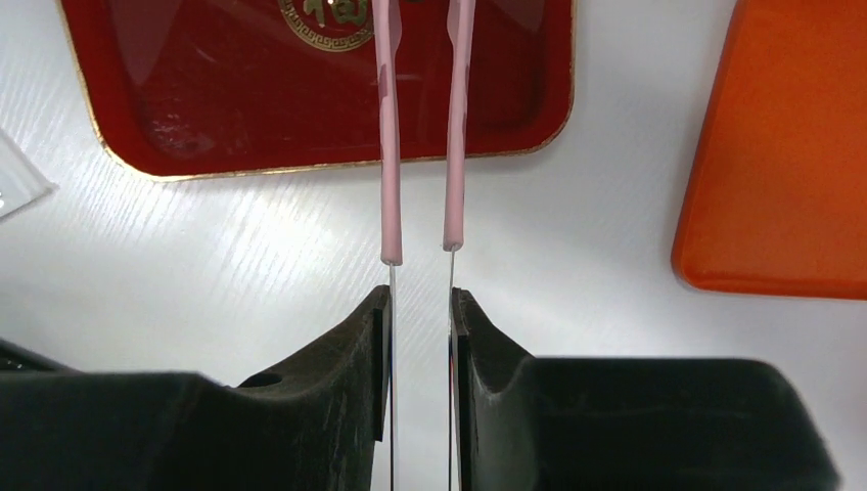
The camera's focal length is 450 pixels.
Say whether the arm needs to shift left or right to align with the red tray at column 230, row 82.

left

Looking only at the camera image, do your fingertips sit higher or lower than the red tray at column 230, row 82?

lower

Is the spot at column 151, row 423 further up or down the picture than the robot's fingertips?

down

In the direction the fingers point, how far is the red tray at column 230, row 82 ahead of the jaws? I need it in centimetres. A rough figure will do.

13 centimeters

